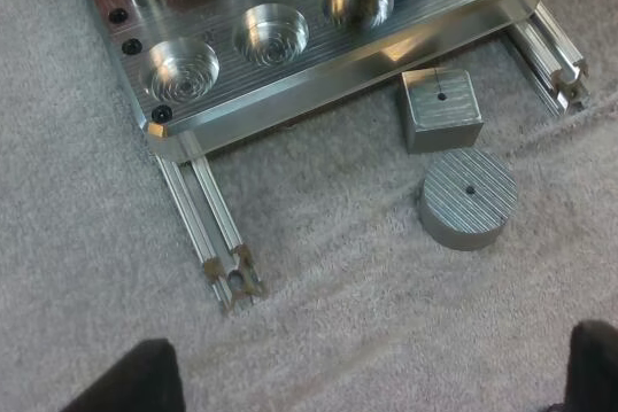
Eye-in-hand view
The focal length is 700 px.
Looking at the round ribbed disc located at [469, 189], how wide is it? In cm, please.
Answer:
About 4.7 cm across.
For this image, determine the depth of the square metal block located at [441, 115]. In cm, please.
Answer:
38.9 cm from the camera.
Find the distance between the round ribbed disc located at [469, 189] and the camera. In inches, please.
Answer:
I'd say 14.6 in.
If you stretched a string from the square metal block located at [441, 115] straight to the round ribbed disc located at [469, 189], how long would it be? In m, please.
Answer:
Just about 0.047 m.
